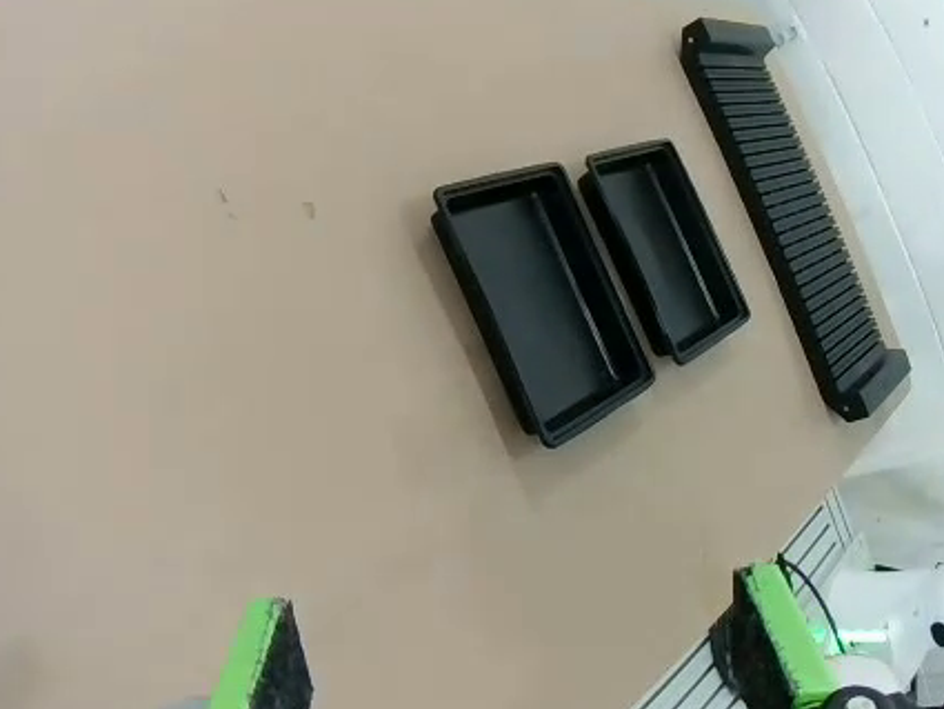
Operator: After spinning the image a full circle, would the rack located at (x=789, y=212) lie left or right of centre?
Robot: right
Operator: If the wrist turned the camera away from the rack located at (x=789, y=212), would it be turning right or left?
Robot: left
